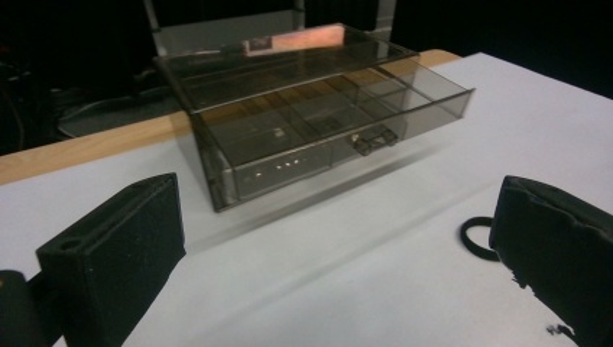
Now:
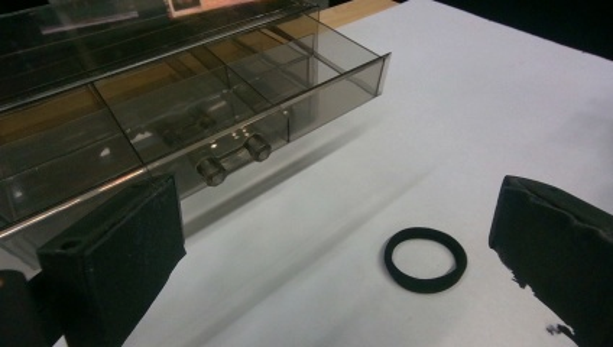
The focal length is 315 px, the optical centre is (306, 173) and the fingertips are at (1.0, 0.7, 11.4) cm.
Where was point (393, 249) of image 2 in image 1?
[466, 231]
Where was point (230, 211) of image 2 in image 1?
[341, 193]
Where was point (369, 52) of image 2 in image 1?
[458, 87]
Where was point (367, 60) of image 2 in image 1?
[456, 92]
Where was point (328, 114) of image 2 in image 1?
[416, 131]
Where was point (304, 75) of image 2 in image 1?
[398, 103]
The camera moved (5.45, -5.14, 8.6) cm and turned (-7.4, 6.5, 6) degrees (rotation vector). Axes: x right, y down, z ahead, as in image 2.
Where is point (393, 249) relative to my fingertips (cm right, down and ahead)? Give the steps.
In image 1: (466, 231)
Lens distortion: small
Without the rotation = (466, 231) rotated by (7.4, -6.5, -6) degrees = (425, 174)
Shift in y = 174 - 249 = -75 px
Pixels from centre = 174 - 173 = 1 px
Depth = (focal length × move down - pixels from centre × move ahead) / shift = (315 × (-5.14) - 1 × 8.6) / (-75) = (-1619.1 - 8.6) / (-75) = -1627.7 / (-75) = 21.7 cm
Right of the camera = (x - centre x) × depth / focal length = (393 - 306) × 21.7 / 315 = 6.0 cm
Down from the camera = (y - centre y) × depth / focal length = (249 - 173) × 21.7 / 315 = 5.2 cm
Offset = (right, down, depth) - fingertips = (6.0, 5.2, 21.7) - (1.0, 0.7, 11.4) = (5.0, 4.5, 10.3) cm
If I closed now, would that point be between the fingertips? no
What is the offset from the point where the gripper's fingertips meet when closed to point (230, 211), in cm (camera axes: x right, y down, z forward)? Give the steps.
In image 1: (341, 193)
Lens distortion: small
Without the rotation = (341, 193) rotated by (7.4, -6.5, -6) degrees = (305, 150)
Shift in x = 305 - 230 = 75 px
Pixels from centre = 305 - 306 = -1 px
Depth = (focal length × move right - pixels from centre × move ahead) / shift = (315 × 5.45 - (-1) × 8.6) / 75 = (1716.75 - (-8.6)) / 75 = 1725.35 / 75 = 23.0 cm
Right of the camera = (x - centre x) × depth / focal length = (230 - 306) × 23.0 / 315 = -5.5 cm
Down from the camera = (y - centre y) × depth / focal length = (211 - 173) × 23.0 / 315 = 2.8 cm
Offset = (right, down, depth) - fingertips = (-5.5, 2.8, 23.0) - (1.0, 0.7, 11.4) = (-6.5, 2.1, 11.6) cm
If I closed now, would that point be between the fingertips? no
